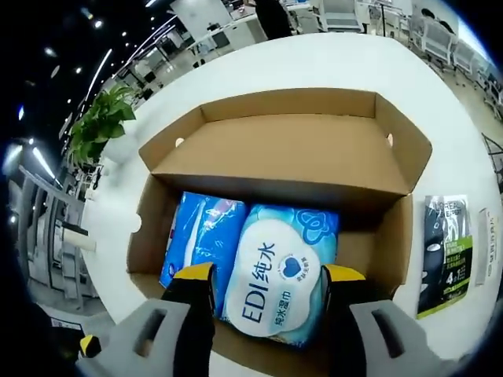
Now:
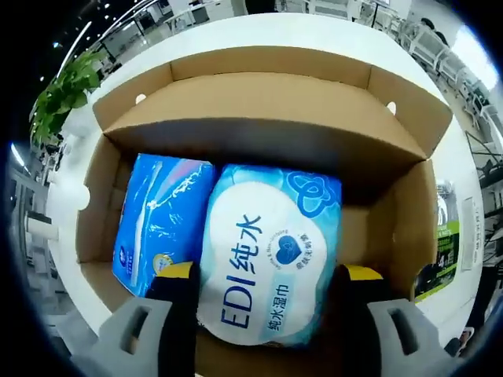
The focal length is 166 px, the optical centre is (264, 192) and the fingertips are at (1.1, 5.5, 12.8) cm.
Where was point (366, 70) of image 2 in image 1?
[371, 99]
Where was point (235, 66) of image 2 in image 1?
[258, 110]
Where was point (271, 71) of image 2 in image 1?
[290, 113]
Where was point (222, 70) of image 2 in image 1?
[247, 114]
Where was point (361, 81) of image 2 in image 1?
[368, 110]
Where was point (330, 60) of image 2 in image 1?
[338, 96]
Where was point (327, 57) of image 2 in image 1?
[335, 94]
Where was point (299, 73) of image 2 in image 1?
[313, 112]
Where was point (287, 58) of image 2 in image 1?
[302, 99]
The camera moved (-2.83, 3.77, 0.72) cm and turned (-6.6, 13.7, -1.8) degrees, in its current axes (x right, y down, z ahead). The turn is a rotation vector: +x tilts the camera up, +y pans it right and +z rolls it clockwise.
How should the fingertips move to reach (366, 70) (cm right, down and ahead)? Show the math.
In image 1: (371, 99)
Lens distortion: too large to triangulate
Depth: about 14.9 cm
Right of the camera: about 14.2 cm
Down from the camera: about -17.0 cm
From the fingertips = (right, down, depth) - fingertips = (14.2, -17.0, 14.9) - (1.1, 5.5, 12.8) = (13.1, -22.5, 2.1) cm
Between the fingers? no
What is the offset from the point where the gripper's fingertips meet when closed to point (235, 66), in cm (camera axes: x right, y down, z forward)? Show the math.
In image 1: (258, 110)
Lens distortion: too large to triangulate
Depth: about 19.4 cm
Right of the camera: about -4.4 cm
Down from the camera: about -19.1 cm
From the fingertips = (right, down, depth) - fingertips = (-4.4, -19.1, 19.4) - (1.1, 5.5, 12.8) = (-5.5, -24.6, 6.6) cm
Between the fingers? no
